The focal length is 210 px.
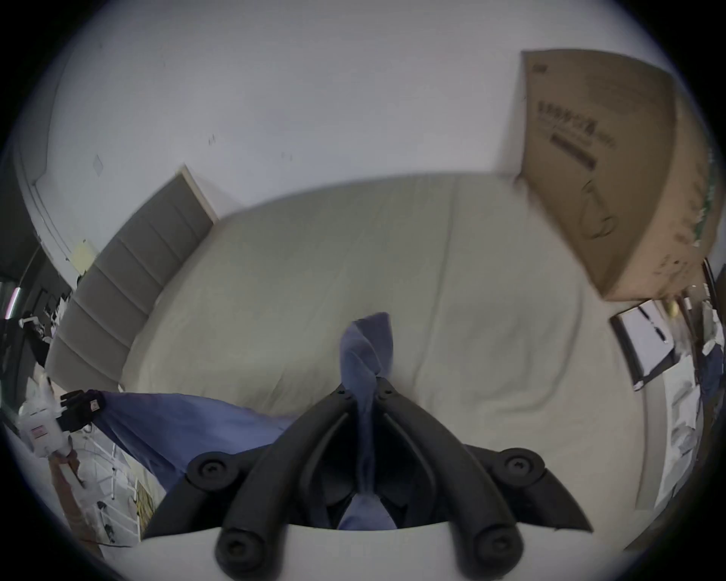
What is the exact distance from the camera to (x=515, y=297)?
0.33 meters

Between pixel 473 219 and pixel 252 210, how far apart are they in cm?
91.8

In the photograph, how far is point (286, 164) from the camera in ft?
2.49

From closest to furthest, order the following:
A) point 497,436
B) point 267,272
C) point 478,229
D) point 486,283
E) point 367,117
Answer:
point 497,436 < point 486,283 < point 478,229 < point 267,272 < point 367,117

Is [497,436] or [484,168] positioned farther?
[484,168]

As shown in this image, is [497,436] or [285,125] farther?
[285,125]

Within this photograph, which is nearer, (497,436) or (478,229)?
(497,436)

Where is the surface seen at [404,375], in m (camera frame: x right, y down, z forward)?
(0.063, 0.125, 0.300)

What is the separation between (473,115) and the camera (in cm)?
50.2

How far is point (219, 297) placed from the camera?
0.52m

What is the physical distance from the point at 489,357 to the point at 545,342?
109mm

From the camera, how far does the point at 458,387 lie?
0.27 m

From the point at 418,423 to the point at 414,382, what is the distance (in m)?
0.24

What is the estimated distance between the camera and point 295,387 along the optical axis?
0.32m

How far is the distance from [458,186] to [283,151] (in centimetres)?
67.6

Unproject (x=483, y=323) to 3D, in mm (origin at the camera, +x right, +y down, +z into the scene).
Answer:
(200, 54, 318)

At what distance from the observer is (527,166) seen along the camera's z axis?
0.54 metres

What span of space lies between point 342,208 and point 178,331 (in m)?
0.64

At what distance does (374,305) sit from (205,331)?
44.2cm

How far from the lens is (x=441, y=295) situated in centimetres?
37.0

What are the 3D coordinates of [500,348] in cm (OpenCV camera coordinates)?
(21.6, 9.1, 28.4)

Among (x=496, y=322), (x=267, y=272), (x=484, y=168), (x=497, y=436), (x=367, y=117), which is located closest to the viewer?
(x=497, y=436)

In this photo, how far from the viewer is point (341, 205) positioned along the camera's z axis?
0.66 metres
